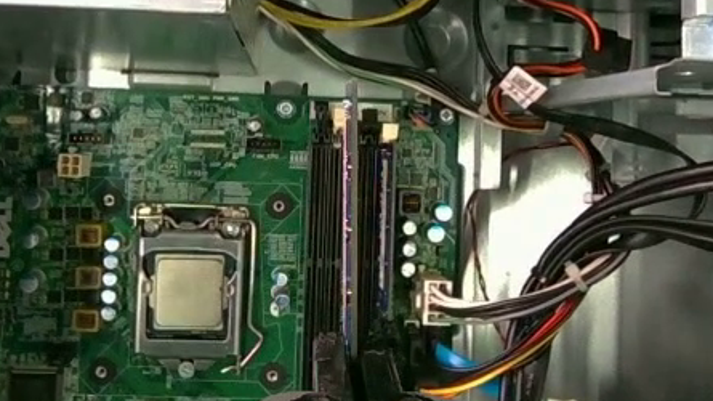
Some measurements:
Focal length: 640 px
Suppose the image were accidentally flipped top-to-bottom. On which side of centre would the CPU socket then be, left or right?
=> left
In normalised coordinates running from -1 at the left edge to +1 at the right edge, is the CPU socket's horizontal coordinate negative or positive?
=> negative
